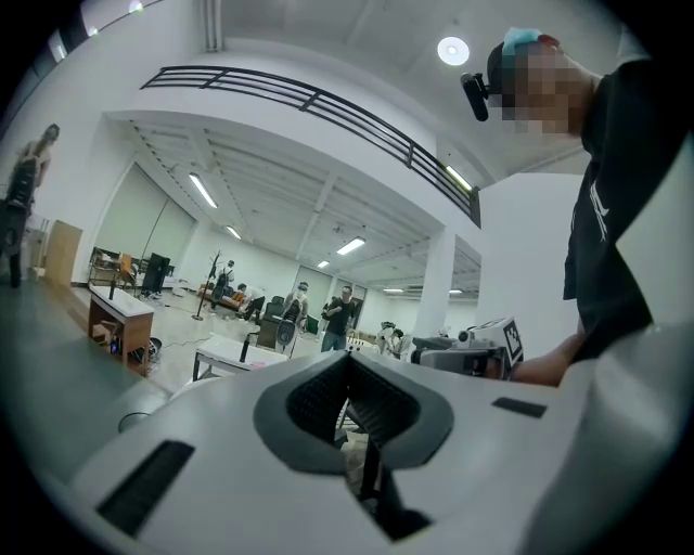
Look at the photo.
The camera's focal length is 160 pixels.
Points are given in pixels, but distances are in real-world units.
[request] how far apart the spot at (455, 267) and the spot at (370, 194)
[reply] 2.75 m.
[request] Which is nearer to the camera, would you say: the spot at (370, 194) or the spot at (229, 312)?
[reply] The spot at (370, 194).
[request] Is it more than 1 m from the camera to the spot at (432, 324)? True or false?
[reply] True.
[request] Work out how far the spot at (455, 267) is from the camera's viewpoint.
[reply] 3.41 m.
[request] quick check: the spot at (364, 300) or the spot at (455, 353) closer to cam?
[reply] The spot at (455, 353).
